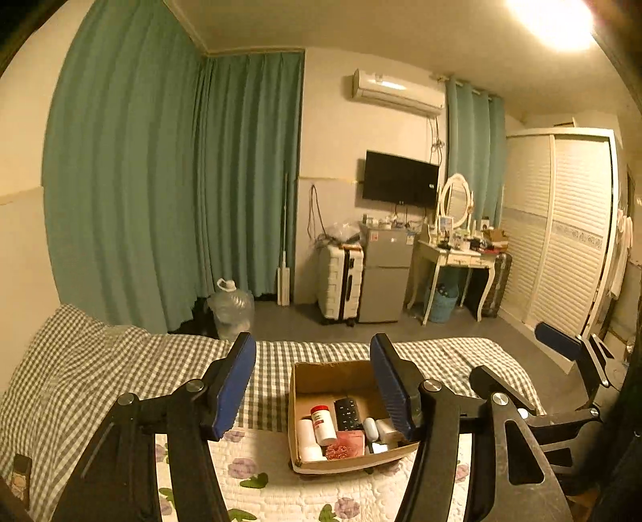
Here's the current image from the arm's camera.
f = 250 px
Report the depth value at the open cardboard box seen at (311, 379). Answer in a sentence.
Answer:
In camera coordinates, the open cardboard box seen at (311, 379) has a depth of 0.44m.
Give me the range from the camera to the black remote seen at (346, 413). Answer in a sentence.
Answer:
Seen from the camera, the black remote seen at (346, 413) lies at a depth of 0.41m.
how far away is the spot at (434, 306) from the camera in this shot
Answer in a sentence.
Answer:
Looking through the camera, the spot at (434, 306) is about 1.94m away.
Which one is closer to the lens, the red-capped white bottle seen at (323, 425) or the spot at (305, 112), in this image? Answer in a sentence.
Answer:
Weighing the red-capped white bottle seen at (323, 425) against the spot at (305, 112) for camera distance, the nearer is the red-capped white bottle seen at (323, 425).
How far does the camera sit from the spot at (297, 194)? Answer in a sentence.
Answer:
In this image, the depth of the spot at (297, 194) is roughly 2.01m.
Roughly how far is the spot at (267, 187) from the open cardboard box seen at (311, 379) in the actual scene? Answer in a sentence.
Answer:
The open cardboard box seen at (311, 379) lies at a distance from the spot at (267, 187) of about 1.87m.
